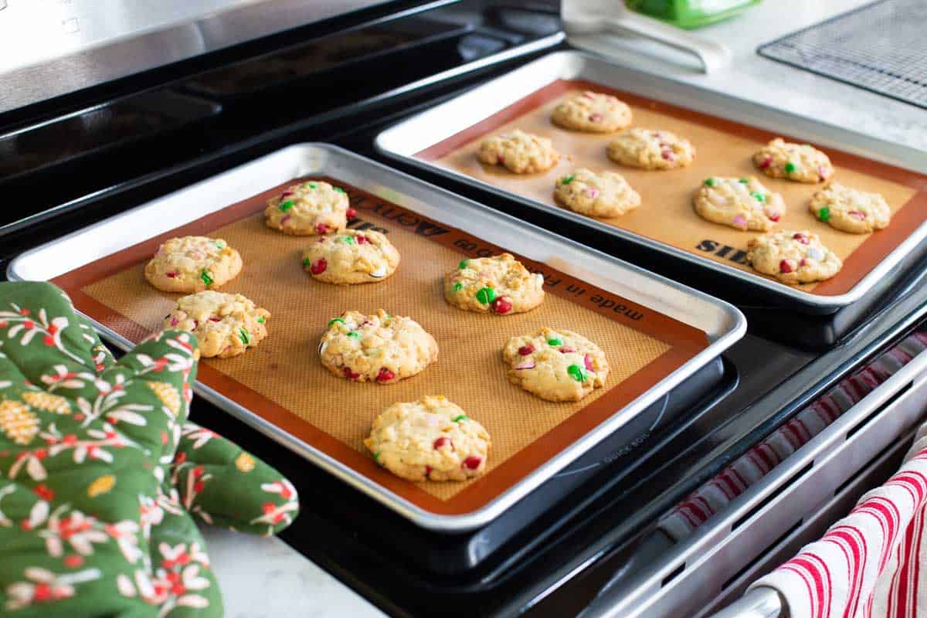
Q1. Next: overall length of the silicone baking mat seen at (411, 295).
(a) 2747 millimeters
(b) 840 millimeters
(c) 1519 millimeters
(d) 465 millimeters
A1. d

Q2. wondering how long the baked cookie seen at (429, 441) is
(a) 19 millimeters
(b) 79 millimeters
(c) 38 millimeters
A2. b

